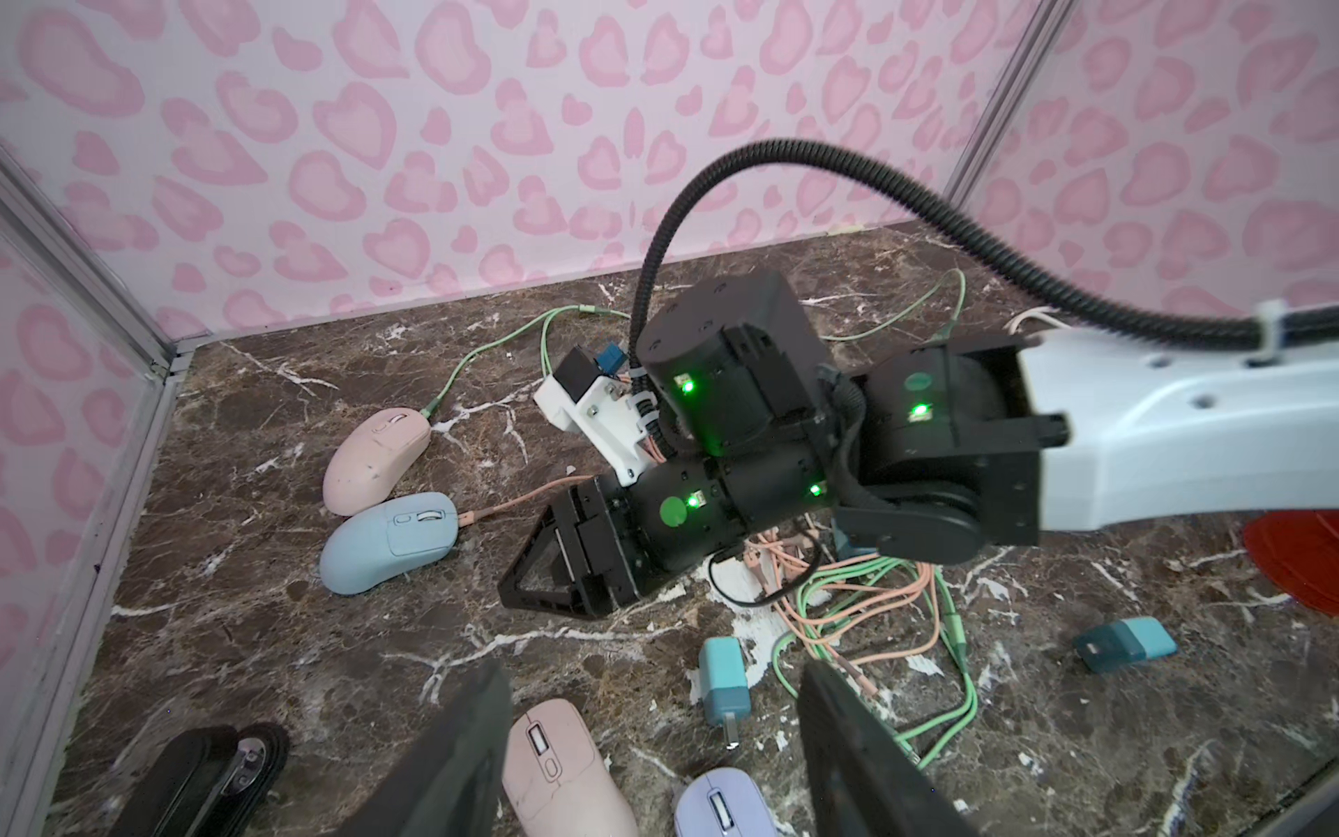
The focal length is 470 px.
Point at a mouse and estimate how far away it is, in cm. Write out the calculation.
Location: (397, 536)
Edge pixels: (372, 507), (400, 572)
Apparent size = sqrt((400 - 372)^2 + (572 - 507)^2) = 71 px
Real size ≈ 5.7 cm
Depth = focal length * real size / apparent size = 470 * 5.7 / 71 = 37.7 cm
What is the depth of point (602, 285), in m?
0.65
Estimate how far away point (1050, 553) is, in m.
0.44
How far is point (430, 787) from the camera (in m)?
0.06
